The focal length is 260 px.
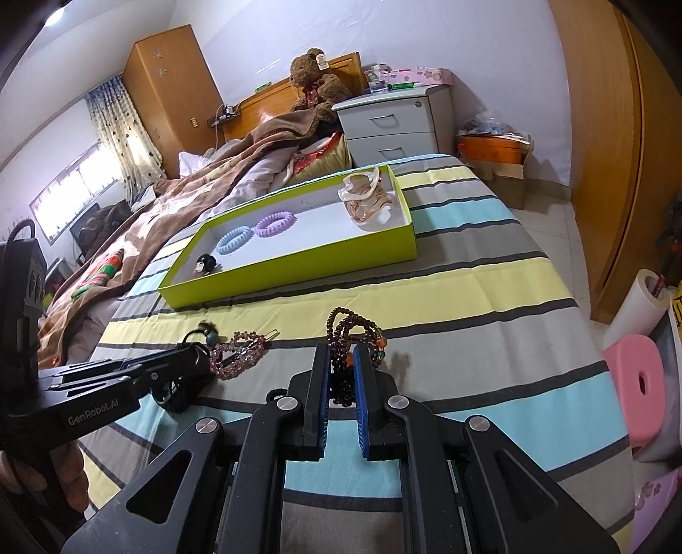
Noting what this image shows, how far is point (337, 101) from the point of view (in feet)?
3.250

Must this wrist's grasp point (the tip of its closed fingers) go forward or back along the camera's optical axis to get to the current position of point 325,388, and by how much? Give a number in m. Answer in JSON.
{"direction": "back", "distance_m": 0.040}

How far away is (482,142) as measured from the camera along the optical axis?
34.64 inches

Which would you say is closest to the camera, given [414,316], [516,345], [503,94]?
[516,345]

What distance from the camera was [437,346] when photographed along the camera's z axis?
147 millimetres

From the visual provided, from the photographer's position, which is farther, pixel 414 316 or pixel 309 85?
pixel 309 85

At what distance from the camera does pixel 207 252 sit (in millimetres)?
345

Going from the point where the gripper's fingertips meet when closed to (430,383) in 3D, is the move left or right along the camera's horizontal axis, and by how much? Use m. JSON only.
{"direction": "right", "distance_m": 0.049}

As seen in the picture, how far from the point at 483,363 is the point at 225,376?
17.6cm

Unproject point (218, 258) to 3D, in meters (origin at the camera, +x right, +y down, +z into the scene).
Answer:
(-0.159, -0.037, 0.317)

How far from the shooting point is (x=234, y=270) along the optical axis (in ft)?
0.718

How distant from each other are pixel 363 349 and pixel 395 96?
0.974 m

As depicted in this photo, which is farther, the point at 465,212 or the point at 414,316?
the point at 465,212

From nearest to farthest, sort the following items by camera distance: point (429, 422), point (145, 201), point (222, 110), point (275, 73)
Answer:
point (429, 422) → point (275, 73) → point (222, 110) → point (145, 201)

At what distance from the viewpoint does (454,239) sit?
209 millimetres

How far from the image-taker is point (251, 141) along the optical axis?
1.199 m

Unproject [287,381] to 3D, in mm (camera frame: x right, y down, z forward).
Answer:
(-34, 62, 162)

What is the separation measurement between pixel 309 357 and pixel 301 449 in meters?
0.106

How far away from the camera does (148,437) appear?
5.80 inches

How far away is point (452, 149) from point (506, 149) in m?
0.255

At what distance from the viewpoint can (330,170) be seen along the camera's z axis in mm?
1002

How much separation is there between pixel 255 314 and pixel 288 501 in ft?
0.502

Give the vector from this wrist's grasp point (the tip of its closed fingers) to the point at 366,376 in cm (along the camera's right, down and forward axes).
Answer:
(0.9, -0.3, -3.6)

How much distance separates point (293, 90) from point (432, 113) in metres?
1.067

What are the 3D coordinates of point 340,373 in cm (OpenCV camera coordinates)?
(0.1, 4.0, 11.5)

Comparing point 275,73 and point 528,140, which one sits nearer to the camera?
point 528,140

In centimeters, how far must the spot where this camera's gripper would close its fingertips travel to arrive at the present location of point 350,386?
1.8
